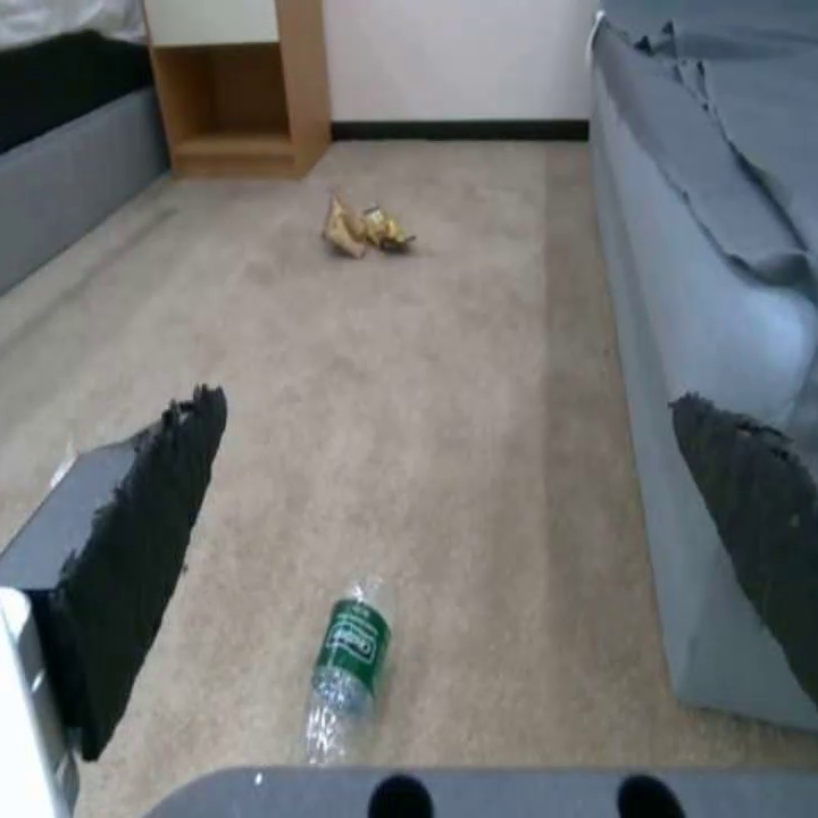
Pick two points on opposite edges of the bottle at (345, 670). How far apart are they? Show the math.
Actual size ≈ 5.7 cm
Opposite edges: (315, 665), (379, 677)
Apparent size = √((379 − 315)² + (677 − 665)²) = 65 px
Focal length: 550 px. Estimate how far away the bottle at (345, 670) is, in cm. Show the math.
Depth = focal length × actual size / apparent size = 550 × 5.7 / 65 = 48.2 cm
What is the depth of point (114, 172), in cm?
148.5
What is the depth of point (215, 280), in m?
1.176
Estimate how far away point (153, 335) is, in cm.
102.0
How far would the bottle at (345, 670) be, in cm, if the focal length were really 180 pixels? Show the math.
Depth = focal length × actual size / apparent size = 180 × 5.7 / 65 = 15.8 cm
